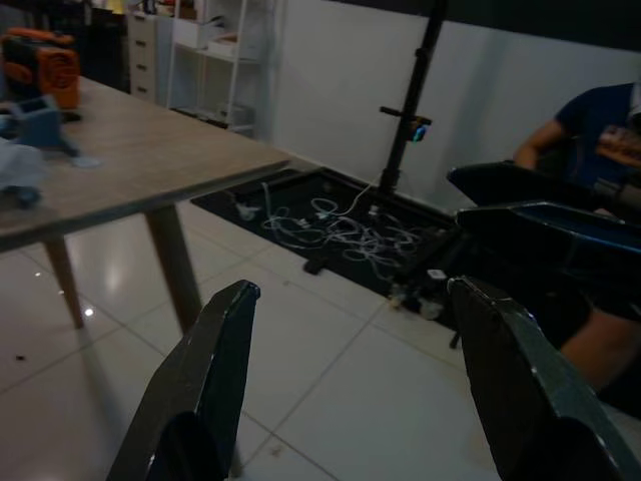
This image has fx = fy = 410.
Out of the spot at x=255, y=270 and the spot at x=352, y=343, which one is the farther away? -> the spot at x=255, y=270
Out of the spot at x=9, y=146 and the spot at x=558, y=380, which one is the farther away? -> the spot at x=9, y=146
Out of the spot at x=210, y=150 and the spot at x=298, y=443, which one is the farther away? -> the spot at x=298, y=443
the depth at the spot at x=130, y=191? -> 437 millimeters
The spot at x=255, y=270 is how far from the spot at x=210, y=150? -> 975 millimeters
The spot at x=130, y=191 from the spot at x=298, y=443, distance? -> 745 millimeters
